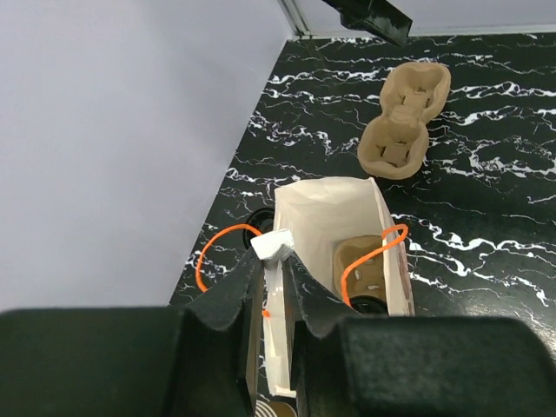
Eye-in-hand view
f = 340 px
The spot at pixel x=178, y=145 sits 668 mm from the camera.
When the spot at pixel x=213, y=351 and the spot at pixel x=282, y=135 are compared by camera distance, the farther is the spot at pixel x=282, y=135.
Looking at the spot at pixel x=250, y=336 and the spot at pixel x=86, y=256, the one further back is the spot at pixel x=86, y=256.
In this image, the depth of the spot at pixel x=225, y=14 is roughly 684 mm.
Judging by eye, the spot at pixel x=310, y=122 is 736 mm from the camera.
